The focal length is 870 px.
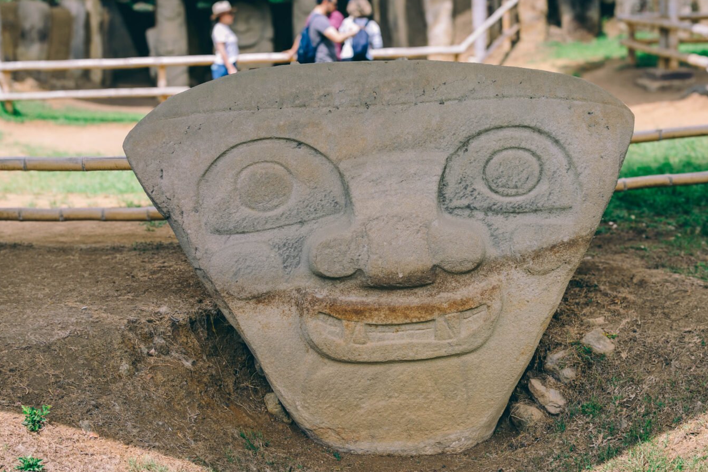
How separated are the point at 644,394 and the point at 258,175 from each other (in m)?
2.10

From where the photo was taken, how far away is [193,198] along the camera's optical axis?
3655mm

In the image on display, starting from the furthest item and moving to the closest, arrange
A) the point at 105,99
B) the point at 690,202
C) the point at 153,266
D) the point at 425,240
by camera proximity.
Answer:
the point at 105,99, the point at 690,202, the point at 153,266, the point at 425,240

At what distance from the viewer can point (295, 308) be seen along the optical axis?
12.4ft

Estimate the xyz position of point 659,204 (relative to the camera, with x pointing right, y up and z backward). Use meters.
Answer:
(2.24, 0.23, -6.34)

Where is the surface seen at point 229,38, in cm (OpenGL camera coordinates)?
(-117, 186, -821)

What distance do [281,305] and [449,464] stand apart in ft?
3.55

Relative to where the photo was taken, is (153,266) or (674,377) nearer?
(674,377)

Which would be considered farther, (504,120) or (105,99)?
(105,99)

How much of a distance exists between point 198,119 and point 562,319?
7.28 ft

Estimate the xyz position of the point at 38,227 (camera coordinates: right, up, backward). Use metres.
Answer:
(-2.21, 0.06, -6.14)

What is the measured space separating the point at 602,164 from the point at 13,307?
2.96 metres

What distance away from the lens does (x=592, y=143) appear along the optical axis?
3.75m

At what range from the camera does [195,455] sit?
379cm

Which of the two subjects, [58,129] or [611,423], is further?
[58,129]

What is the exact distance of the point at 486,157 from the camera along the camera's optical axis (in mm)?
3717

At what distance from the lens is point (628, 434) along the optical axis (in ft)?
13.0

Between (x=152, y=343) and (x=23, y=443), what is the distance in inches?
33.0

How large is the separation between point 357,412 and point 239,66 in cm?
853

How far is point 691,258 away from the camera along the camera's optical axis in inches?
210

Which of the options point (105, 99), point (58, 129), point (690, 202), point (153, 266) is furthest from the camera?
point (105, 99)

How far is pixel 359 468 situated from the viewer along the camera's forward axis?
3959 mm

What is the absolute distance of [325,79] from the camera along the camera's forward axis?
3625 mm
